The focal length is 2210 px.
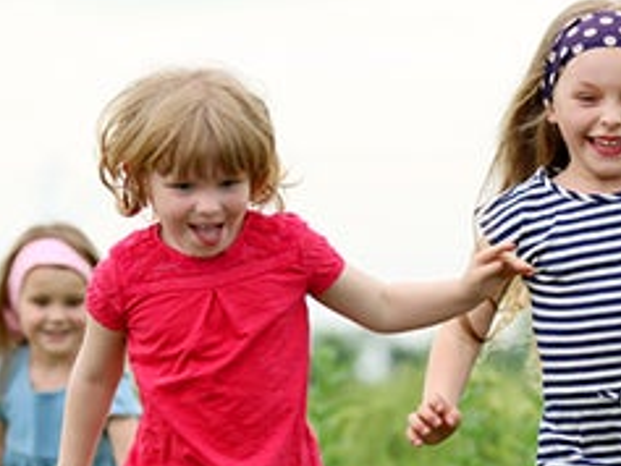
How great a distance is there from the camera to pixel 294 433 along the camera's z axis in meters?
4.60

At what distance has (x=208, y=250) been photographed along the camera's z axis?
4.54 meters

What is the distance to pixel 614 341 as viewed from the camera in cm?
470

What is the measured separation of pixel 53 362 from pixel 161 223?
88.1 inches

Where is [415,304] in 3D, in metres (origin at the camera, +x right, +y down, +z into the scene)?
(0.22, 0.15, 4.69)

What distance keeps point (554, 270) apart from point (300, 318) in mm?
563

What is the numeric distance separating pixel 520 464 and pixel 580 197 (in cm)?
278

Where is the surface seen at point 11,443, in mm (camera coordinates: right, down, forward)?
(-926, 654, 6794)

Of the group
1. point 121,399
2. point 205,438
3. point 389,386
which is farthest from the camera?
point 389,386

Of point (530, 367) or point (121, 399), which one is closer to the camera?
point (530, 367)

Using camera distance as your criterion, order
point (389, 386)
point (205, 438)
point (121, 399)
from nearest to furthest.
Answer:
point (205, 438) → point (121, 399) → point (389, 386)

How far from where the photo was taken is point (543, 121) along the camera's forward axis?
16.6 feet

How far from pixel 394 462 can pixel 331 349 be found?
813 millimetres

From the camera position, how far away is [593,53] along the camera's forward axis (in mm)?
4833

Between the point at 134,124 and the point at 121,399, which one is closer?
the point at 134,124

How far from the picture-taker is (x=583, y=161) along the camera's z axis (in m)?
4.84

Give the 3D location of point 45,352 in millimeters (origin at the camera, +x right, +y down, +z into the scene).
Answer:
(-816, 368, 6770)

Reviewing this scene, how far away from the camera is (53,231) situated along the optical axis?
692 cm

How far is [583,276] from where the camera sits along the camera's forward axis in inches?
186

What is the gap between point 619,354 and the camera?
4694 mm

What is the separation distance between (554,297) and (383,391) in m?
4.87

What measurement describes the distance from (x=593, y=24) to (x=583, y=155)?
0.99 feet
